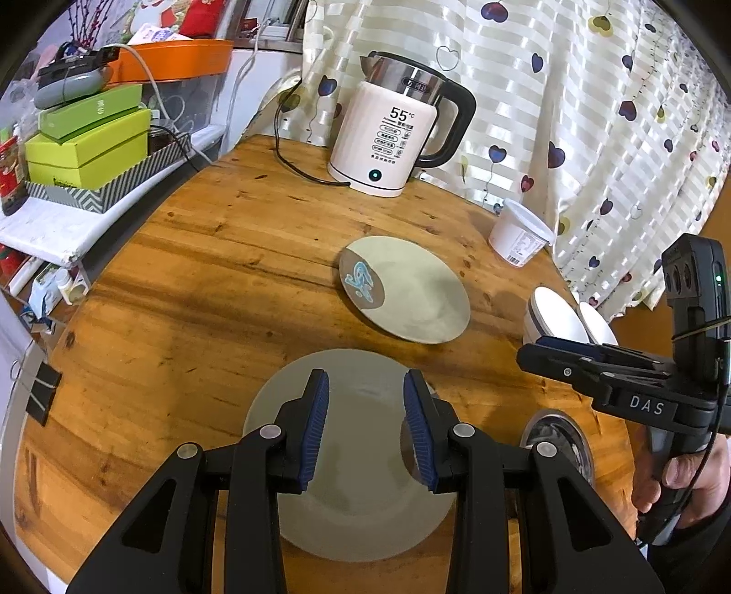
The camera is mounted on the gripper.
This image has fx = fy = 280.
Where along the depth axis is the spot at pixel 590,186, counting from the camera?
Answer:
20.0 in
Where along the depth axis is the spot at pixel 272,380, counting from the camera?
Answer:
7.0 in
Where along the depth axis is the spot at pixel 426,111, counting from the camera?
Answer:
13.7 in
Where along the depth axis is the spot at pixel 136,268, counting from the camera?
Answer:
8.2 in
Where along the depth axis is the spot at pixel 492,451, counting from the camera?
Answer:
2.5 in
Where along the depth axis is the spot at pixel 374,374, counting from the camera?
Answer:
8.4 in
